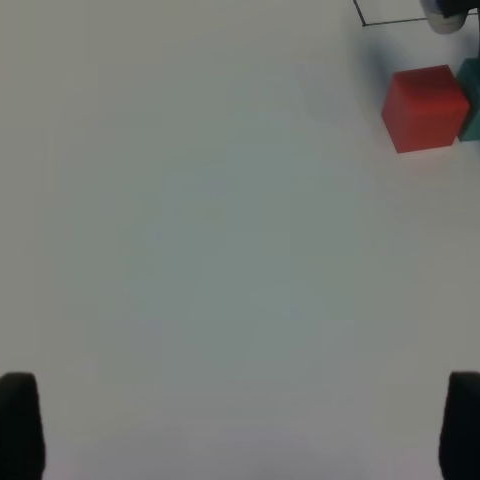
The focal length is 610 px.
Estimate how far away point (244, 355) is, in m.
0.34
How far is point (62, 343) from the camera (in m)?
0.34
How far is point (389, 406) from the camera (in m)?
0.32
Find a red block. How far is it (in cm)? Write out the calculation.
Position in the image: (427, 107)
Opposite edges: (382, 115), (468, 102)
Apparent size = sqrt((468 - 382)**2 + (115 - 102)**2) = 87 px
Physical size ~ 5.8 cm
Depth = focal length * physical size / apparent size = 610 * 5.8 / 87 = 40.7 cm
